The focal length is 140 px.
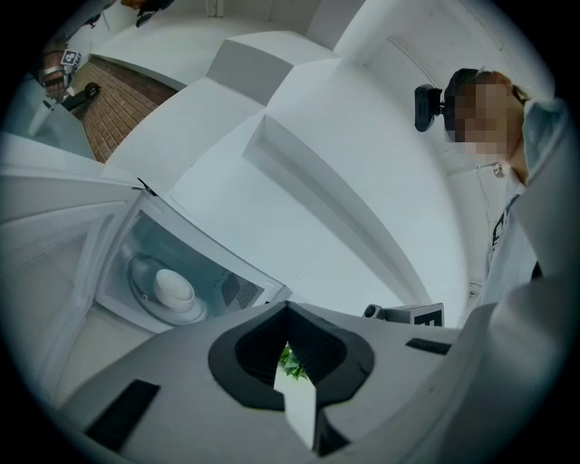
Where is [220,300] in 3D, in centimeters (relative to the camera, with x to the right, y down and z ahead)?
(-20.5, 20.5, 36.0)

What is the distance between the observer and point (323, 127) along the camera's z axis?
1.680ft

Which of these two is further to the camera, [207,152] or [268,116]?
[268,116]

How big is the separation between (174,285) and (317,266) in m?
0.565

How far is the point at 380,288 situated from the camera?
0.759 metres

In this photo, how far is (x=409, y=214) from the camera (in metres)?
0.629

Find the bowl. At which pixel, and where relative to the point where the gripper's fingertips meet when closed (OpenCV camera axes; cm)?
(172,287), offset (-29.2, 8.3, 15.0)

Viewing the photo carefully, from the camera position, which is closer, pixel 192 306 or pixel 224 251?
pixel 224 251

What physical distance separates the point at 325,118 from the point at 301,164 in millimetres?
259

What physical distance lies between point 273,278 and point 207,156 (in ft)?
1.384

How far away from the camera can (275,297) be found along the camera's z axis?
0.302 meters

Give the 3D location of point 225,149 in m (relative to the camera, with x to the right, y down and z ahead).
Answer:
(-0.232, -0.299, 0.427)

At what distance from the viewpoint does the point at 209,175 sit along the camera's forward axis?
0.459m

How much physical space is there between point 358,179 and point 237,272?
0.582 metres

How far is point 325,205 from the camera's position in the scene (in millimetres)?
660

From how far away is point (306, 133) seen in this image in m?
0.486

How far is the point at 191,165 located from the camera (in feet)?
1.113

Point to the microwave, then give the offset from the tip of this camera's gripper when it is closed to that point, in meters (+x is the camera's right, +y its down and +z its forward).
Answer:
[237,287], offset (-0.150, 0.101, 0.241)

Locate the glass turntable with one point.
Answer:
(135, 272)
